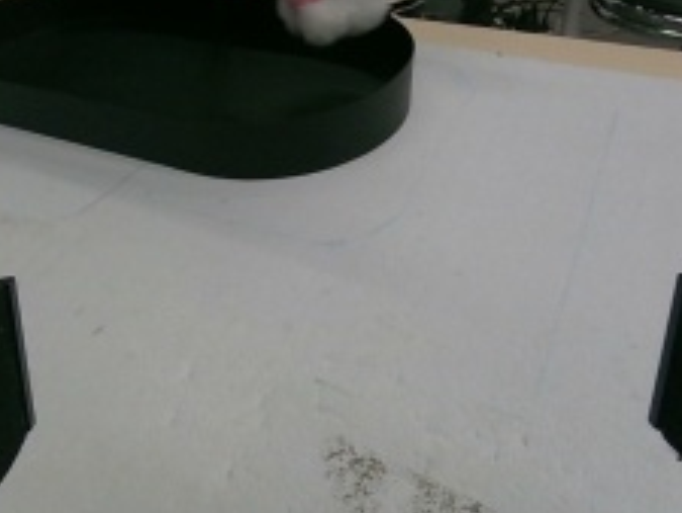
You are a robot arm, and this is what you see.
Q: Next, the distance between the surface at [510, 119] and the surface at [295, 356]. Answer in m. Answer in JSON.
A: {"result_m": 0.188}
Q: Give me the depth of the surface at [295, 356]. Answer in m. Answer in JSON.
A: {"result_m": 0.225}
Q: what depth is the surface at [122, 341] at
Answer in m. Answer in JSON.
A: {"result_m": 0.230}
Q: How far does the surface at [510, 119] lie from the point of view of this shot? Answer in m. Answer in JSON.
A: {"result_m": 0.346}
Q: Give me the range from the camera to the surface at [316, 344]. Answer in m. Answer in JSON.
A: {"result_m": 0.230}
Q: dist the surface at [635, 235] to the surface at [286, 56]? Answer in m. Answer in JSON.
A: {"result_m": 0.230}
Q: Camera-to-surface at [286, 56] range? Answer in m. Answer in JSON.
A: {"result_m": 0.406}
